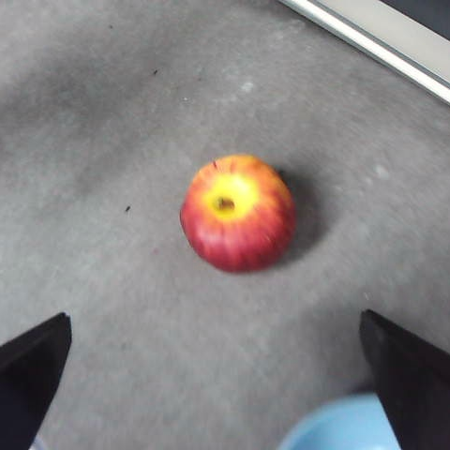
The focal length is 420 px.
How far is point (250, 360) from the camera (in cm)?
27.8
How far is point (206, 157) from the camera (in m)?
0.329
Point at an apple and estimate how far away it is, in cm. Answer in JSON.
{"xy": [238, 210], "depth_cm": 24.5}
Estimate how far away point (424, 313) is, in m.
0.262
